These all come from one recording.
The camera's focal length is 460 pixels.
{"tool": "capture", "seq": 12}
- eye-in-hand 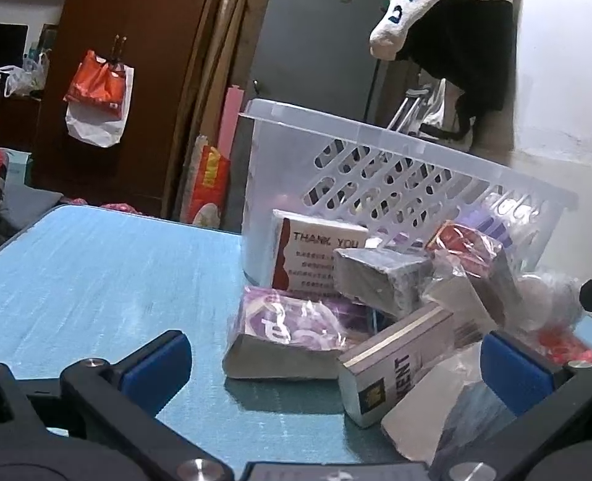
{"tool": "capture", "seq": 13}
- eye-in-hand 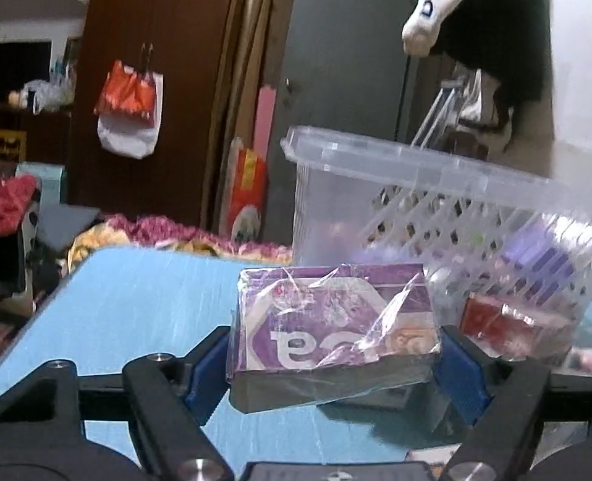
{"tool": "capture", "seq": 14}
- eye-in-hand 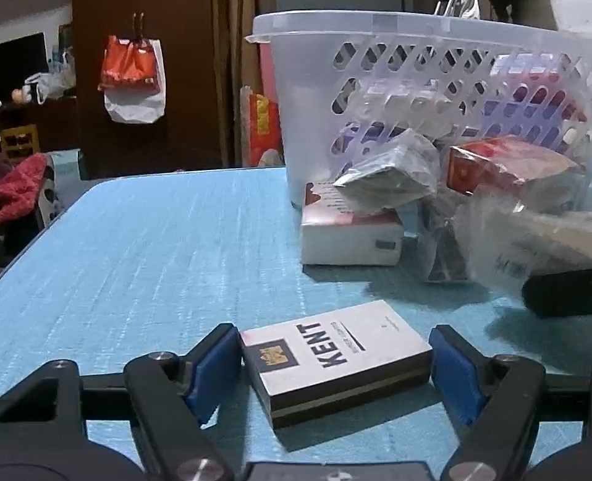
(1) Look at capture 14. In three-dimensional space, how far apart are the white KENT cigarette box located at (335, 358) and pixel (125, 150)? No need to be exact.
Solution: A straight line from the white KENT cigarette box located at (335, 358) to pixel (125, 150) would be 240 cm long.
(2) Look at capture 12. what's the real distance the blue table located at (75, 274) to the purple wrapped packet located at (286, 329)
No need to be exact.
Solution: The blue table located at (75, 274) and the purple wrapped packet located at (286, 329) are 15 cm apart.
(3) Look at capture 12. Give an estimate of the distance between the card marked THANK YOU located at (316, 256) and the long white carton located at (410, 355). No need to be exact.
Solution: The distance from the card marked THANK YOU located at (316, 256) to the long white carton located at (410, 355) is 8 cm.
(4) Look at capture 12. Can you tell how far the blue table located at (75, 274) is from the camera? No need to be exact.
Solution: The blue table located at (75, 274) appears at a camera distance of 27 cm.
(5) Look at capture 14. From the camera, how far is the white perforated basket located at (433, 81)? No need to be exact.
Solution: The camera sees the white perforated basket located at (433, 81) at a depth of 26 cm.
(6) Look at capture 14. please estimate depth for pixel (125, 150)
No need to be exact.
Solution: By my estimate, pixel (125, 150) is 230 cm from the camera.
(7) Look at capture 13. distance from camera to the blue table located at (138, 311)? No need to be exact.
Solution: The range from the camera to the blue table located at (138, 311) is 30 cm.
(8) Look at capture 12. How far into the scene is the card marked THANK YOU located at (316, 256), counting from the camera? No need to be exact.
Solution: From where the picture was taken, the card marked THANK YOU located at (316, 256) is about 24 cm away.
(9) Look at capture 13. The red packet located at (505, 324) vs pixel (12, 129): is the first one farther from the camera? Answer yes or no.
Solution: No
